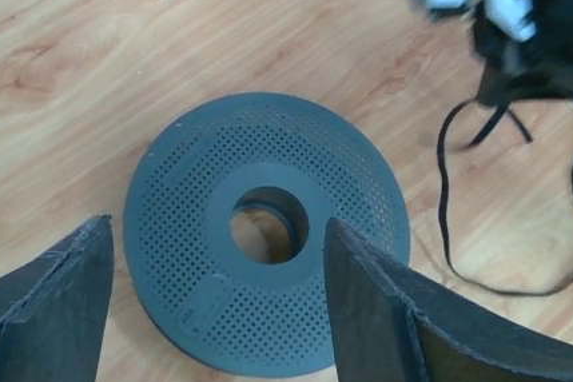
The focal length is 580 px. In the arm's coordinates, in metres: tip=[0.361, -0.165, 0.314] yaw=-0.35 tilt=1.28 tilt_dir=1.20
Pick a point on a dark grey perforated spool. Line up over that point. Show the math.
Dark grey perforated spool: pixel (234, 307)
Where the gripper would land: (192, 326)
Error right in the image ≈ 0.027 m
Error up in the image ≈ 0.012 m
Image right, in the arm's axes = (cos(yaw), sin(yaw)) = (cos(-0.35), sin(-0.35)) = (0.939, -0.343)
Image up, in the arm's axes = (-sin(yaw), cos(yaw)) = (0.343, 0.939)
Move = error right × image right + error up × image up = 0.027 × (0.939, -0.343) + 0.012 × (0.343, 0.939) = (0.029, 0.002) m
New position = tip + move = (0.361, -0.165) + (0.029, 0.002) = (0.390, -0.163) m
Length of the move = √(0.029² + 0.002²) = 0.029 m
Lined up to begin with (within 0.02 m)? 0.029 ≥ 0.02, so no
